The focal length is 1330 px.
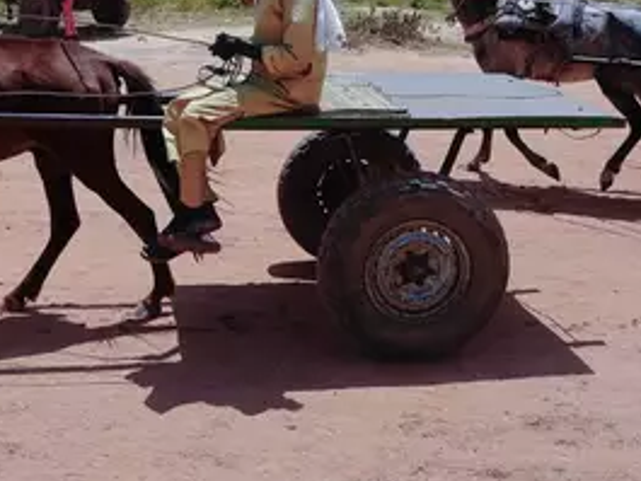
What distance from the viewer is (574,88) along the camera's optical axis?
1663 centimetres

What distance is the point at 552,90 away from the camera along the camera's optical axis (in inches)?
326

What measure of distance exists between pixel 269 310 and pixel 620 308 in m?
2.15

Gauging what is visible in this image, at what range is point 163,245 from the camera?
7.04 m

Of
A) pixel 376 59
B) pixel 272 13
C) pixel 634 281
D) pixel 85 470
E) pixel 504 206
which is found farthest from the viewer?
pixel 376 59

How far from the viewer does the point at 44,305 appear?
8.04 metres

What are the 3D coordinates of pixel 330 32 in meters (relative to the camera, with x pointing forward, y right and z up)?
(6.85, 0.05, 1.08)

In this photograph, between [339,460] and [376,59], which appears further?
[376,59]

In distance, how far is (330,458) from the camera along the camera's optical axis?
5.97m

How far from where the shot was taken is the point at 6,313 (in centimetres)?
786

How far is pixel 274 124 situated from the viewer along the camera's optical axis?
6815mm

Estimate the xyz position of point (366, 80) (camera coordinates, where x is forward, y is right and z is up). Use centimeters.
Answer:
(831, 29, 101)

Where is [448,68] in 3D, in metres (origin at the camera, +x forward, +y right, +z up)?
(17.60, 1.71, 2.29)

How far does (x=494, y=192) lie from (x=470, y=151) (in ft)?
6.21

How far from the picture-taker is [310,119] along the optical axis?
6.89 metres

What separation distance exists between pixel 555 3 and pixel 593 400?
5511mm

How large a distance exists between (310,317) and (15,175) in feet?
15.2

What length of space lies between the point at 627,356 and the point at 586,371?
0.37 metres

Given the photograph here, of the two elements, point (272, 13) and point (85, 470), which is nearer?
point (85, 470)

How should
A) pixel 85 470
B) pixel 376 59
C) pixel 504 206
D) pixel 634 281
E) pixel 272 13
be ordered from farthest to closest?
pixel 376 59
pixel 504 206
pixel 634 281
pixel 272 13
pixel 85 470

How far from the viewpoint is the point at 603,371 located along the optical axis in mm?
7075

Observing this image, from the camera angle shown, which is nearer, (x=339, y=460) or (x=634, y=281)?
(x=339, y=460)

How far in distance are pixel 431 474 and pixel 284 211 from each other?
3012 mm
